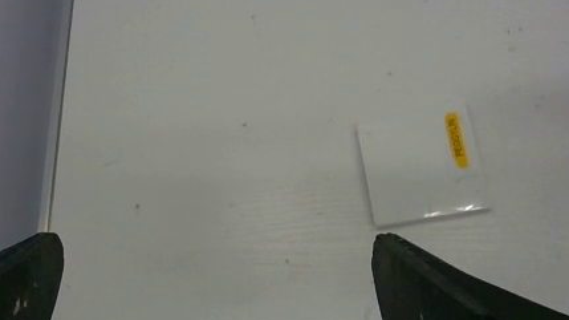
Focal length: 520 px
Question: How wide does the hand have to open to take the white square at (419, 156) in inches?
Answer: 3.0 in

